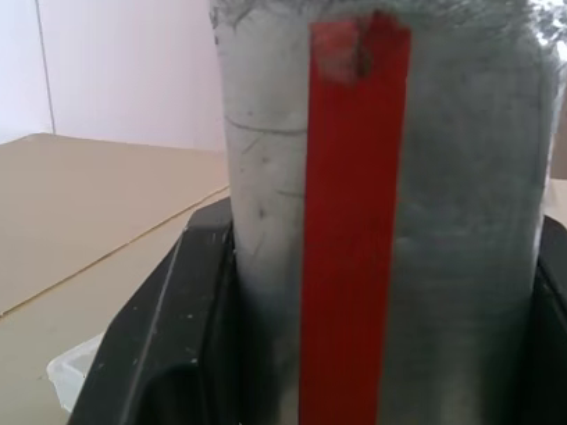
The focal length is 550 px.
1. Tell me if pixel x=435, y=303 is nearer to the camera than 30 mm. Return a boolean.
false
2. Pixel x=556, y=321 — depth? Give it in mm.
62 mm
3. Report the point-to-point distance between pixel x=268, y=386 and pixel x=537, y=184. Give it in mm.
41 mm
4. If I'm looking through this camera, how far away is pixel x=268, y=386? Give it in mm.
72 mm
5. Camera-to-pixel x=562, y=314 range? Give it in mm.
62 mm
